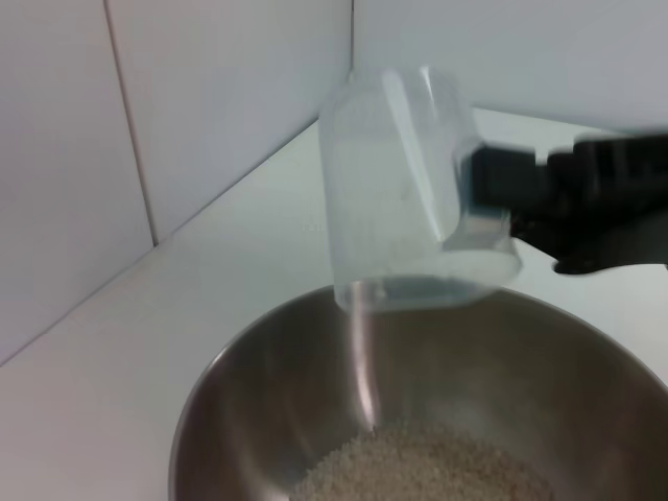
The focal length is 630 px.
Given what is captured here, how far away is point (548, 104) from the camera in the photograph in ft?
2.339

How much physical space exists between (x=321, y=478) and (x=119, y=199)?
0.262m

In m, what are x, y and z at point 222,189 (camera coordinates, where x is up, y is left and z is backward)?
(0.061, 0.099, -0.607)

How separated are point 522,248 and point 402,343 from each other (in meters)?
0.204

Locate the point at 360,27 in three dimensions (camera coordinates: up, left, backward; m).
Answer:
(0.273, -0.041, -0.773)

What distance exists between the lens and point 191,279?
1.647 feet

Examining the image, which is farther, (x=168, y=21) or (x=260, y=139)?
(x=260, y=139)

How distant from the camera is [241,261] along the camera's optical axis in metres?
0.520

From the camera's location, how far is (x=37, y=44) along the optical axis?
38.3 cm

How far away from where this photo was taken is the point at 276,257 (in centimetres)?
52.2

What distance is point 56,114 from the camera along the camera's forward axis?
41.0 cm

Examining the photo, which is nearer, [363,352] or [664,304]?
[363,352]

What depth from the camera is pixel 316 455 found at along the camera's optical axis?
35.5 centimetres

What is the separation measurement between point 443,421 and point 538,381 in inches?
2.35

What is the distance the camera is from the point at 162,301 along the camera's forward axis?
481 millimetres

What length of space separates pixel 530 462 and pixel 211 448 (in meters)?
0.172

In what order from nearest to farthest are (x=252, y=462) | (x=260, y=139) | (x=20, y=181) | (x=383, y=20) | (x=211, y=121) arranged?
(x=252, y=462)
(x=20, y=181)
(x=211, y=121)
(x=260, y=139)
(x=383, y=20)

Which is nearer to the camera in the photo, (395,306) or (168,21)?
(395,306)

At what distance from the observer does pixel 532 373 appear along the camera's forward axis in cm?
34.5

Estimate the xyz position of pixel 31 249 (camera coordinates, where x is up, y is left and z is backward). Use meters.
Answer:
(0.002, 0.195, -0.424)

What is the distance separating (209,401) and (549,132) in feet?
1.756

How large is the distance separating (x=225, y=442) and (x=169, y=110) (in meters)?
0.294

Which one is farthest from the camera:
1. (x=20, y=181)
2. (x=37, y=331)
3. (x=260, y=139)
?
(x=260, y=139)
